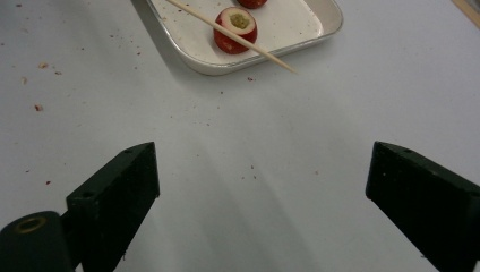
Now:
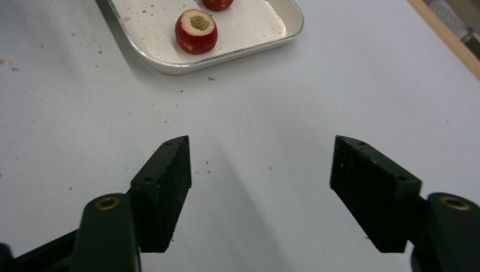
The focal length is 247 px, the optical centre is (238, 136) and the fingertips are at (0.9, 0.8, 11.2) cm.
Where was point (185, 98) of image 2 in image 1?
[225, 99]
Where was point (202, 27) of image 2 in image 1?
[241, 25]
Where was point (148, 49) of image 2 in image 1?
[187, 49]
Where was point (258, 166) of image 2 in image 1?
[303, 170]
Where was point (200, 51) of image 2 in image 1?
[240, 51]
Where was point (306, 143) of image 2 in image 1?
[350, 146]
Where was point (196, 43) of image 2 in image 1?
[236, 42]
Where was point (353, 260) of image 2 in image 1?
out of view
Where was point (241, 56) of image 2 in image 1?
[280, 55]
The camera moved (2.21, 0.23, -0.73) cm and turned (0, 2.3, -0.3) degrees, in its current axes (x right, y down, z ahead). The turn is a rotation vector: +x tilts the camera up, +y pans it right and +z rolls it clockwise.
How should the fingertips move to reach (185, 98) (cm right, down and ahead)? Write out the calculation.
In image 1: (225, 99)
Lens distortion: small
With the camera's turn undone = (225, 99) rotated by (0, -2.3, 0.3) degrees = (215, 99)
Disparity in x = 215 - 185 = 30 px
Pixels from centre = 215 - 238 = -23 px
Depth = (focal length × move right - pixels from centre × move ahead) / disparity = (247 × 2.21 - (-23) × (-0.73)) / 30 = (545.87 - 16.79) / 30 = 529.08 / 30 = 17.6 cm
Right of the camera ≈ -3.9 cm
Down from the camera ≈ -2.8 cm
From the fingertips = (right, down, depth) - fingertips = (-3.9, -2.8, 17.6) - (0.9, 0.8, 11.2) = (-4.8, -3.6, 6.4) cm
Is that point where the fingertips would close? no
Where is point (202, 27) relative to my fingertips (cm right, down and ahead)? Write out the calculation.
In image 1: (241, 25)
Lens distortion: small
With the camera's turn undone = (241, 25) rotated by (0, -2.3, 0.3) degrees = (232, 25)
Disparity in x = 232 - 202 = 30 px
Pixels from centre = 232 - 238 = -6 px
Depth = (focal length × move right - pixels from centre × move ahead) / disparity = (247 × 2.21 - (-6) × (-0.73)) / 30 = (545.87 - 4.38) / 30 = 541.49 / 30 = 18.0 cm
Right of the camera = (x - centre x) × depth / focal length = (202 - 238) × 18.0 / 247 = -2.6 cm
Down from the camera = (y - centre y) × depth / focal length = (27 - 136) × 18.0 / 247 = -7.9 cm
From the fingertips = (right, down, depth) - fingertips = (-2.6, -7.9, 18.0) - (0.9, 0.8, 11.2) = (-3.5, -8.7, 6.8) cm
Is that point where the fingertips would close? no
